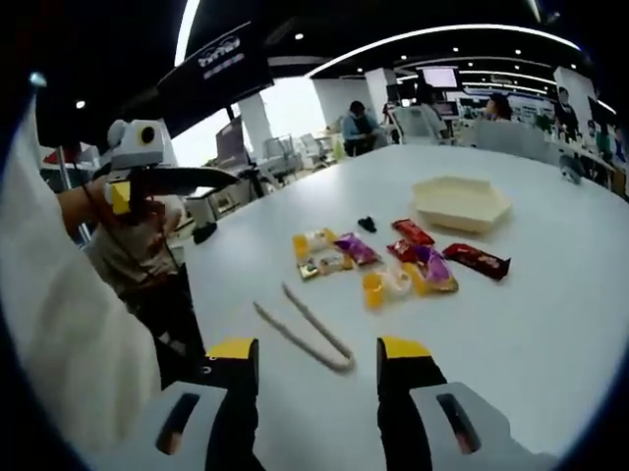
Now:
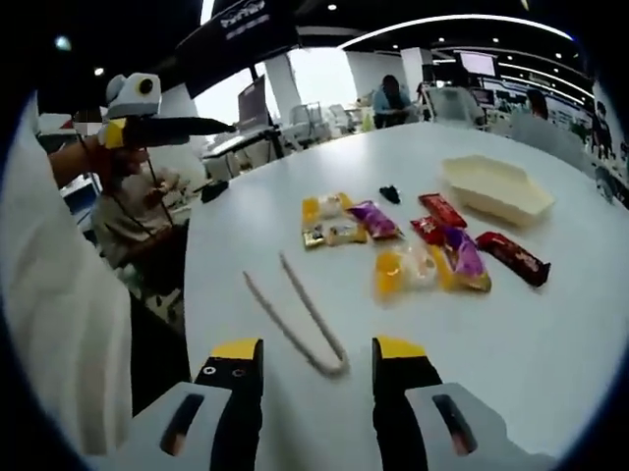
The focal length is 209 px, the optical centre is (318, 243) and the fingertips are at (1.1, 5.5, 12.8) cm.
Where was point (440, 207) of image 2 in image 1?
[410, 230]
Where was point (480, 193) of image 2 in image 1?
[443, 214]
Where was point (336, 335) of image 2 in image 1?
[341, 341]
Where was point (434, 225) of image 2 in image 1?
[407, 246]
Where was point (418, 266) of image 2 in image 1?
[396, 281]
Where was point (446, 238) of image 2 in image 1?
[417, 256]
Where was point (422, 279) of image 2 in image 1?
[400, 290]
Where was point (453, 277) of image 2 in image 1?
[425, 284]
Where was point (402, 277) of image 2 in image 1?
[385, 291]
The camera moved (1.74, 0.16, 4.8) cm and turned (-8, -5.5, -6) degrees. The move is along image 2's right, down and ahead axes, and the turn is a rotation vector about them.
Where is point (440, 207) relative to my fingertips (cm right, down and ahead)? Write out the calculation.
Match in image 1: (410, 230)
Lens distortion: too large to triangulate
Depth by eye ~ 22.2 cm
Right of the camera ~ 15.0 cm
Down from the camera ~ -4.4 cm
Offset = (right, down, depth) - fingertips = (15.0, -4.4, 22.2) - (1.1, 5.5, 12.8) = (13.9, -9.9, 9.4) cm
Between the fingers? no
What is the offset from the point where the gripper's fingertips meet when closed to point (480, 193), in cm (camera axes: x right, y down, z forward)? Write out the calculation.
Match in image 1: (443, 214)
Lens distortion: too large to triangulate
Depth by eye ~ 19.2 cm
Right of the camera ~ 19.7 cm
Down from the camera ~ -6.0 cm
Offset = (right, down, depth) - fingertips = (19.7, -6.0, 19.2) - (1.1, 5.5, 12.8) = (18.6, -11.5, 6.4) cm
Between the fingers? no
